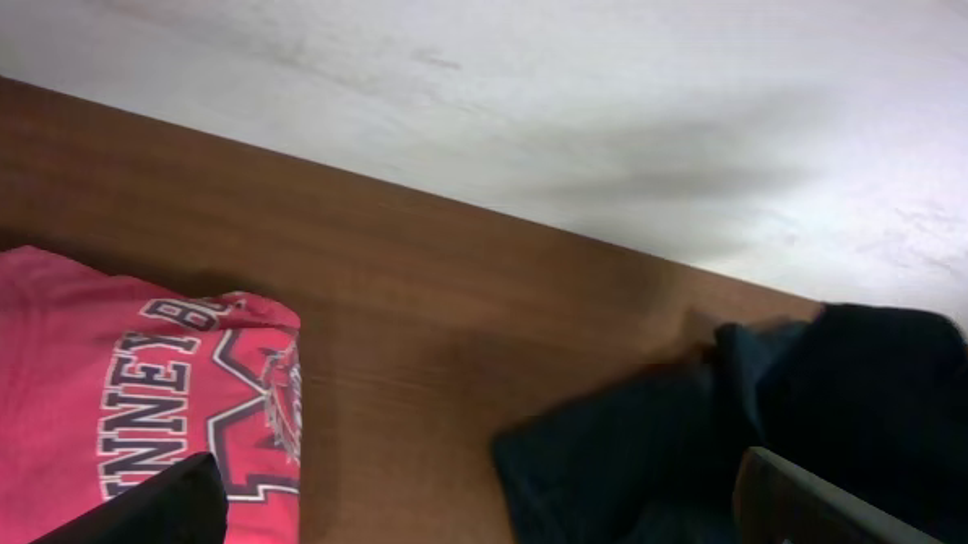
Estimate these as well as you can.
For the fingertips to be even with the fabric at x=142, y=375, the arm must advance eight inches.
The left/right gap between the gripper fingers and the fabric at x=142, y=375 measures nine inches left.
